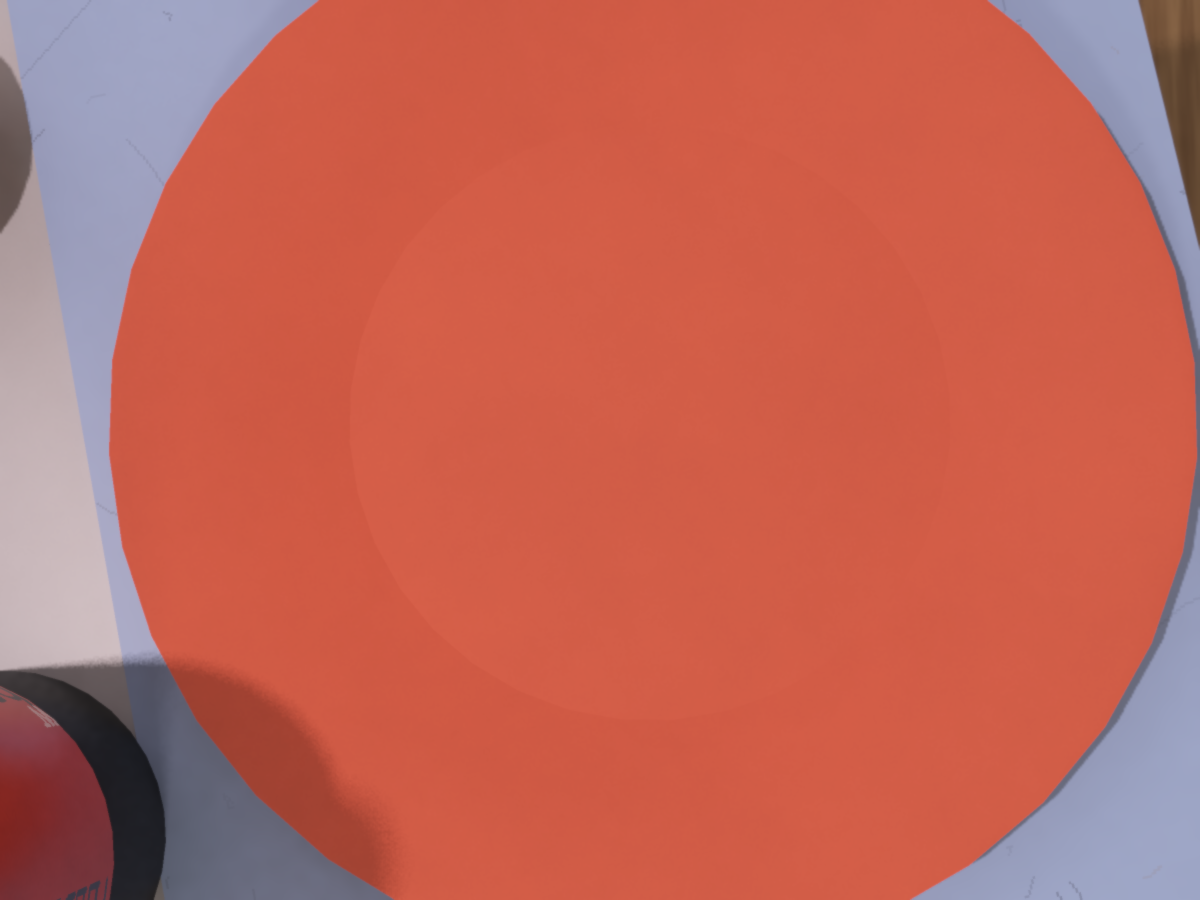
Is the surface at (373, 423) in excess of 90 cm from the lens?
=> No.
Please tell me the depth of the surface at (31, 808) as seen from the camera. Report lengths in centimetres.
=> Roughly 32 cm.
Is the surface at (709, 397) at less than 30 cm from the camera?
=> No.
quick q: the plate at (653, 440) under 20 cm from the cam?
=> No.
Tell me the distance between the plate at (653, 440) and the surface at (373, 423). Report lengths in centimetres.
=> Roughly 6 cm.
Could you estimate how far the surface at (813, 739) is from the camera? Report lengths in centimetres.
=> Roughly 39 cm.
